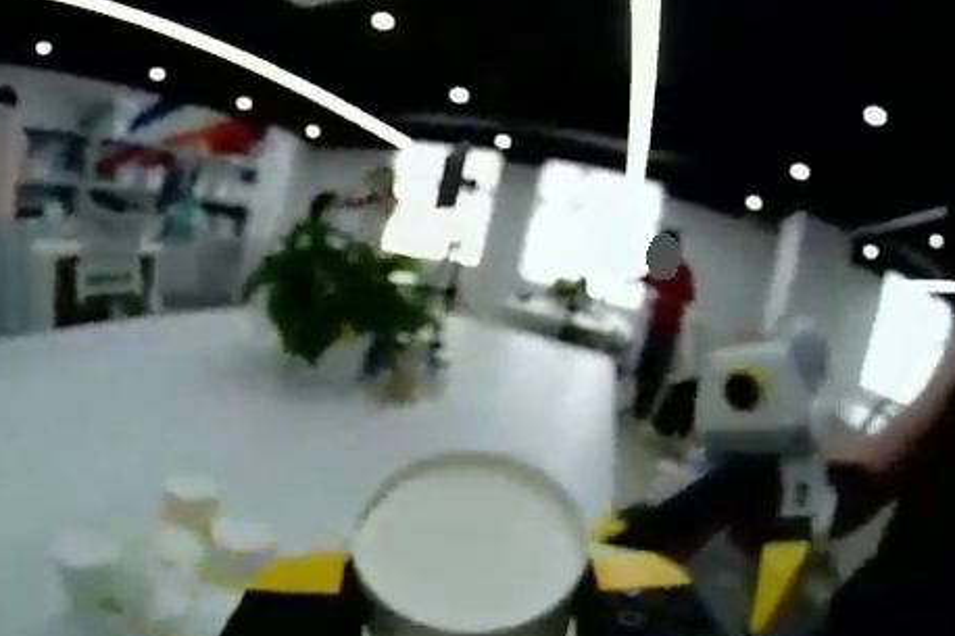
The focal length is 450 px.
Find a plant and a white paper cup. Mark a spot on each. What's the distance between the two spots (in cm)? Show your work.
Plant: at (330, 286), depth ≈ 73.2 cm
White paper cup: at (468, 553), depth ≈ 9.0 cm
Gap in the image plane ≈ 27.4 cm
Depth gap = 73.2 - 9.0 = 64.2 cm
Straight-line distance = √(gap in the image plane² + depth gap²) = √(27.4² + 64.2²) = 69.8 cm
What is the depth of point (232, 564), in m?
0.26
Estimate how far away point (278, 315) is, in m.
0.80
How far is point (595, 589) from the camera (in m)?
0.08
